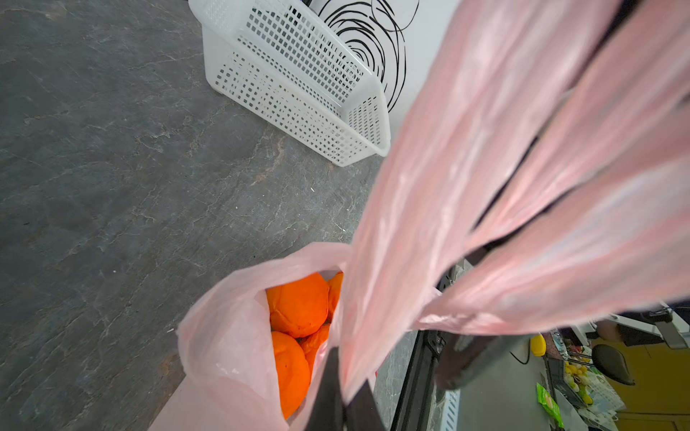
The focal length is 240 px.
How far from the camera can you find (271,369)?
0.698 ft

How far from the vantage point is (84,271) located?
0.695ft

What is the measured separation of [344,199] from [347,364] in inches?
16.15

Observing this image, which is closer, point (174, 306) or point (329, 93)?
point (174, 306)

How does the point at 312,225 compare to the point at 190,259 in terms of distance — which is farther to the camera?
the point at 312,225

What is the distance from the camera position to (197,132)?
0.337 m

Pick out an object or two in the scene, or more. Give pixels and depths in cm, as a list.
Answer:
- basket [298, 112]: 39.0 cm
- oranges [297, 306]: 26.1 cm

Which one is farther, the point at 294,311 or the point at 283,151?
the point at 283,151

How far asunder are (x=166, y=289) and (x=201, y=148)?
0.180 metres

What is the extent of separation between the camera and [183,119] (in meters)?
0.330

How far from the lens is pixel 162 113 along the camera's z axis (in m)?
0.316

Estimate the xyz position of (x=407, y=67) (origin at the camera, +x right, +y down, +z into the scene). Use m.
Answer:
(0.170, -0.367, 0.628)

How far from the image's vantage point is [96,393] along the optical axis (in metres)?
0.188

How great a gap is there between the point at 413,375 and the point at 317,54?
0.624 meters

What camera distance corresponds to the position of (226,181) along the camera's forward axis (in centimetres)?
33.3

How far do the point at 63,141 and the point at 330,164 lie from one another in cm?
36.3

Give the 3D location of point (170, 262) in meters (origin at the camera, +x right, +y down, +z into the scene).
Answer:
(-0.181, 0.044, 0.254)

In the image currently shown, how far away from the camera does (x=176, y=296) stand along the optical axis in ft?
0.808
